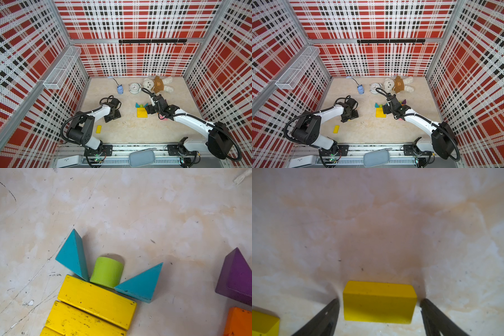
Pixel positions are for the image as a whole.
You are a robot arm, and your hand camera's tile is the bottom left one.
The lime stub at (106, 273) is roughly 3.3 cm across.
Relative to the camera, the lime stub at (106, 273) sits at a depth of 21.6 cm.
